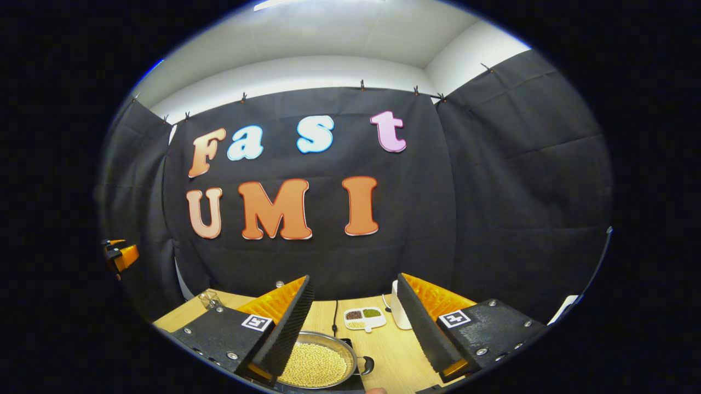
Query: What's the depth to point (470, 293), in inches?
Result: Roughly 27.4in from the viewpoint.
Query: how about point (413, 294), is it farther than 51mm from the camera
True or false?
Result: true
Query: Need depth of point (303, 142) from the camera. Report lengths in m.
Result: About 0.826m.
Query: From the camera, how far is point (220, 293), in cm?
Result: Approximately 66.0cm.
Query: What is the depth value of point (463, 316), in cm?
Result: Around 5.2cm.
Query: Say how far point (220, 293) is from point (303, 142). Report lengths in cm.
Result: Straight line: 108.7cm.
